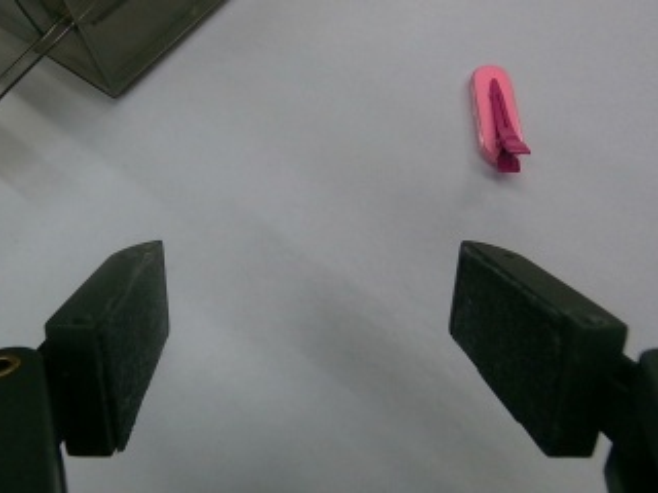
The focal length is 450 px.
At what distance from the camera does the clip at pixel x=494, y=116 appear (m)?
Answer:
0.17 m.
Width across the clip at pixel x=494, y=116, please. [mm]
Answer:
16 mm.
